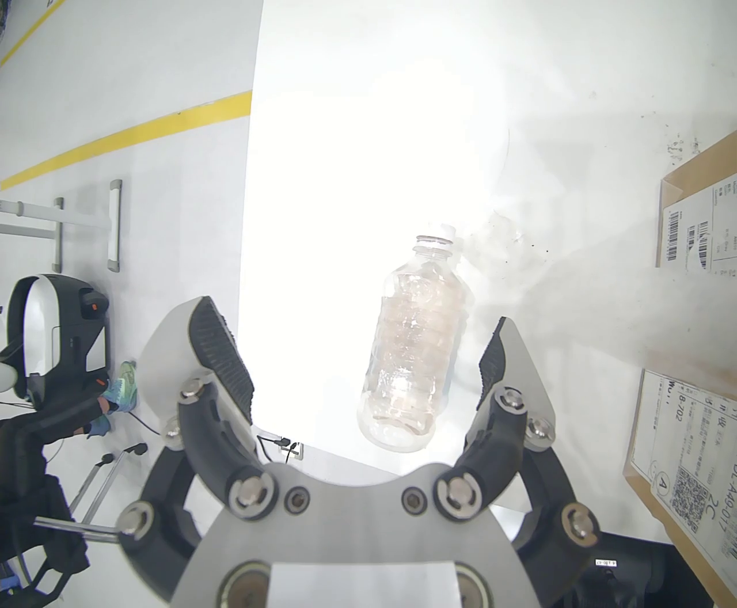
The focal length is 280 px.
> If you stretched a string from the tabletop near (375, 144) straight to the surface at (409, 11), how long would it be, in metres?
0.133 m
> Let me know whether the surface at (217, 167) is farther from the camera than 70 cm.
Yes
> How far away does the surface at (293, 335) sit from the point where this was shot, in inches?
12.3 in
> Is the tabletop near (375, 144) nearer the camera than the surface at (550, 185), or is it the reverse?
The surface at (550, 185)
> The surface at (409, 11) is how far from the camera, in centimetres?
24.7 cm
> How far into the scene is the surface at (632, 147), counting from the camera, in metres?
0.194 m
